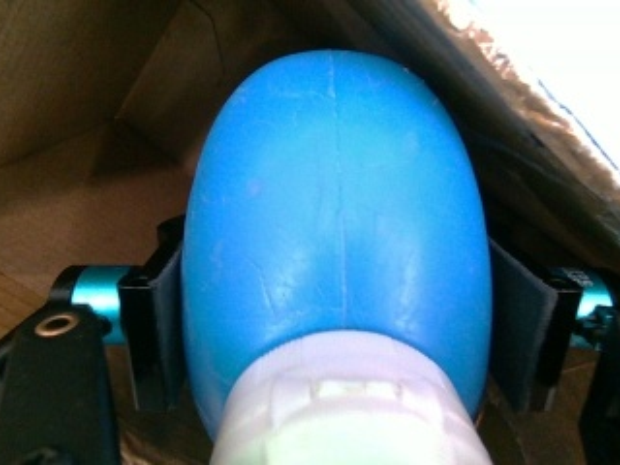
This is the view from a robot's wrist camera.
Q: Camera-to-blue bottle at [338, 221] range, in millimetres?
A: approximately 70 millimetres
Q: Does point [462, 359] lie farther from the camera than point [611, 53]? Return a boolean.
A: false
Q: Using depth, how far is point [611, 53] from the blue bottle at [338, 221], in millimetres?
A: approximately 219 millimetres
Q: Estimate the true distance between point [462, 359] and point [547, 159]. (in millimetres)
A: approximately 35 millimetres
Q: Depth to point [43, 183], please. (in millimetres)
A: approximately 123 millimetres
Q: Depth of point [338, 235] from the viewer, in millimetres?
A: approximately 69 millimetres
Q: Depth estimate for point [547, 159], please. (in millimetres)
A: approximately 68 millimetres
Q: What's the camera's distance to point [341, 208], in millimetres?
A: approximately 70 millimetres
